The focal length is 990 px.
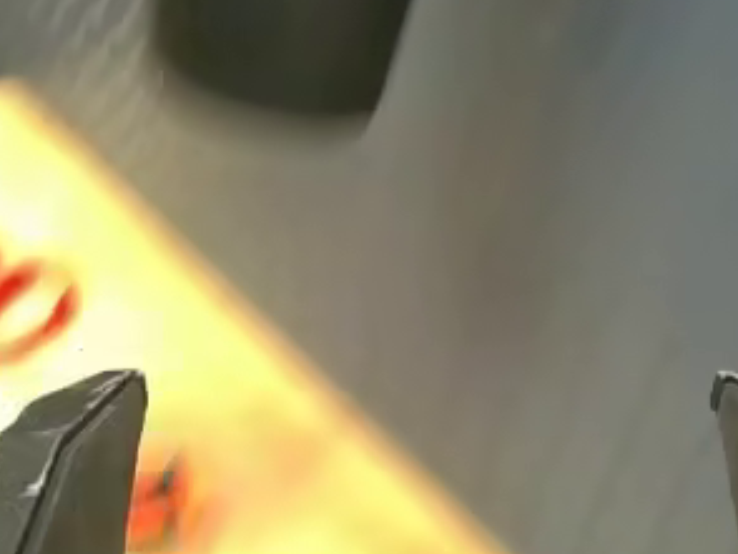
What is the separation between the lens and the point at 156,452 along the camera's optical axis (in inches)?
16.47

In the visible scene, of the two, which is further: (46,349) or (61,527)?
(46,349)

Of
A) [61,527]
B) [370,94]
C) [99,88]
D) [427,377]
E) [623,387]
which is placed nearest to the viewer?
[61,527]

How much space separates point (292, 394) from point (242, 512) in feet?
0.235

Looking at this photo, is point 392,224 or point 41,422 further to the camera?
point 392,224

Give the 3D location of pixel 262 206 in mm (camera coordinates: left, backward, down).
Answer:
(46, -432, -30)

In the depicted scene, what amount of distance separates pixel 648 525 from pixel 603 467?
0.90 inches

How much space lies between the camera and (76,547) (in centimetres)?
9.5

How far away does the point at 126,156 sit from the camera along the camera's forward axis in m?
0.515

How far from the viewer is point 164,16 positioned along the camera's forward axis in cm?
23.8

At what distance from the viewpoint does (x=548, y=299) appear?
0.320 m

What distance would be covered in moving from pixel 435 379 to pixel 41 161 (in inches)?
12.38

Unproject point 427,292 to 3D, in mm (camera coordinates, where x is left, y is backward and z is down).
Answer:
(-22, -364, 6)

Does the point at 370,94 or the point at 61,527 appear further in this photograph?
the point at 370,94

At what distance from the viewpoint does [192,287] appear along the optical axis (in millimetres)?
504

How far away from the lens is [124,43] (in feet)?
1.578

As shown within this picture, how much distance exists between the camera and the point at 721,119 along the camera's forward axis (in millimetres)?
256

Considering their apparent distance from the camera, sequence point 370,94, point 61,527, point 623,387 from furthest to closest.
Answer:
point 623,387, point 370,94, point 61,527

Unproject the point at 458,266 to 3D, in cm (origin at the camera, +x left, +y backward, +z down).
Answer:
(-3.1, -34.8, -0.3)

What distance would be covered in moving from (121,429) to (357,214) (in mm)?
274

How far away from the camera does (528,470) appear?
35.0cm

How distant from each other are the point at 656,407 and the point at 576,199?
67mm

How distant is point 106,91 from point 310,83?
11.92 inches
